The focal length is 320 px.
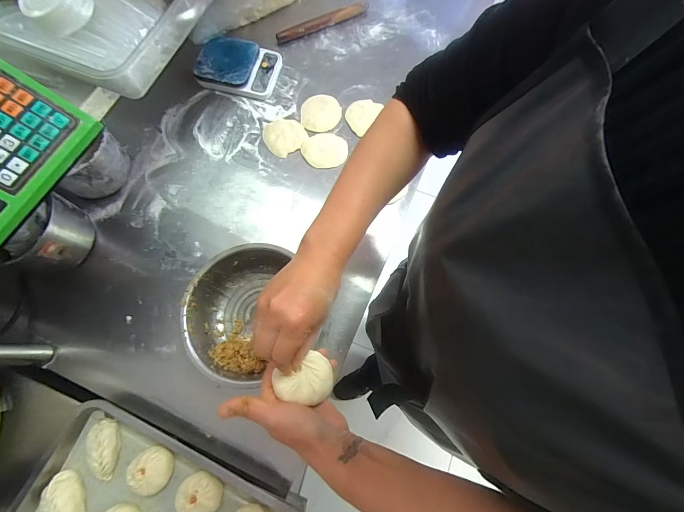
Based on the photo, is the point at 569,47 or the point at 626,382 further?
the point at 569,47

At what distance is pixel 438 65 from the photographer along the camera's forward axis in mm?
331

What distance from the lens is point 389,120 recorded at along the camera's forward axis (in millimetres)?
358

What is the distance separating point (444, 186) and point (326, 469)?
0.296m

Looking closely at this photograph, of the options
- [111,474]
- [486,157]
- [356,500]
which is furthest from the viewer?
[111,474]

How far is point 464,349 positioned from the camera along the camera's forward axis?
9.03 inches

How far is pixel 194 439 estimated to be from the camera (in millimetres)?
575

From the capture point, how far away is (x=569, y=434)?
0.567 ft

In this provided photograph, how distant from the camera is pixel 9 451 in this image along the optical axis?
0.545 meters

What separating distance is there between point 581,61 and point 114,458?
754 mm

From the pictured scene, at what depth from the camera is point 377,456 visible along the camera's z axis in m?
0.329

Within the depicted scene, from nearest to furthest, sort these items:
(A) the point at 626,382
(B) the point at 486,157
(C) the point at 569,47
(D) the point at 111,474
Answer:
(A) the point at 626,382 → (C) the point at 569,47 → (B) the point at 486,157 → (D) the point at 111,474

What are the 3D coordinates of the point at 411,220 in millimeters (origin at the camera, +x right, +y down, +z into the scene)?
(246, -126, 1126)

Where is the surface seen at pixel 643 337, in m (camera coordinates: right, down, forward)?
(0.144, 0.039, 0.152)

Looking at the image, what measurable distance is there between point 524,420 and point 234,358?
485 millimetres

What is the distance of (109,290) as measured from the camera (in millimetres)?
633

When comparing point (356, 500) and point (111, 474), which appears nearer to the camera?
point (356, 500)

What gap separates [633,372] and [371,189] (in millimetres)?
258

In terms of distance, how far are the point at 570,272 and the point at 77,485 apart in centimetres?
73.6

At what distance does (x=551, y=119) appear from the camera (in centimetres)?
19.7

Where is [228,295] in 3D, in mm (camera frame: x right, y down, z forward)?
(-220, 77, 619)

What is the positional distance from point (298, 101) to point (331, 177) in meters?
0.216

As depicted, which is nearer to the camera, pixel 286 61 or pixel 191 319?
pixel 191 319
